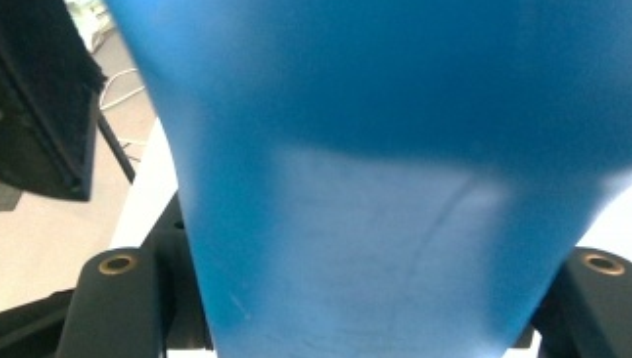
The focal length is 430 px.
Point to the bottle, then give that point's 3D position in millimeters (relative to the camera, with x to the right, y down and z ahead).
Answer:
(386, 173), at (7, -1, 44)

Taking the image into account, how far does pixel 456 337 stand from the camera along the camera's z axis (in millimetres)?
67

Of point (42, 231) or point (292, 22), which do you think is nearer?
point (292, 22)

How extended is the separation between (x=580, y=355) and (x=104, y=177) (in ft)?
4.679

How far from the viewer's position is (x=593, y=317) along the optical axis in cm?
6.5

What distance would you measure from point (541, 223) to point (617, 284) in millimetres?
33

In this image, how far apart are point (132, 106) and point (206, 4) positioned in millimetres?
1737

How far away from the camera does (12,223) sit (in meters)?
1.151

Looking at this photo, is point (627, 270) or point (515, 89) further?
point (627, 270)

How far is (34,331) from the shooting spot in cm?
6.4

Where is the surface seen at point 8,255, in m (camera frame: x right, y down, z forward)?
(-0.814, 0.203, 1.081)

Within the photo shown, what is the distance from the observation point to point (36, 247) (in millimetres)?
1101

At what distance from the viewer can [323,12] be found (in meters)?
0.035

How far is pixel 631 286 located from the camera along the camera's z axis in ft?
0.233

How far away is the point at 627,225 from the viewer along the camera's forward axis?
15.11 inches

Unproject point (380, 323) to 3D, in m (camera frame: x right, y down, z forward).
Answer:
(0.009, 0.021, 0.062)

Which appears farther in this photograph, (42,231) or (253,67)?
(42,231)

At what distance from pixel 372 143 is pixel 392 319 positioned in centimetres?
3.2
